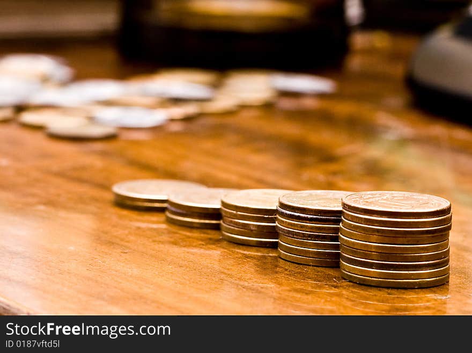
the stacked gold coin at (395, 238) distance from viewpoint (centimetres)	21.3
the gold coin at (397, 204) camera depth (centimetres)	21.9
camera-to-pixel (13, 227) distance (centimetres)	25.1
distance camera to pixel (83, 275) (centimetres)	22.1
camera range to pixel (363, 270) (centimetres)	21.6
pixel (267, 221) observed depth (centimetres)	23.9
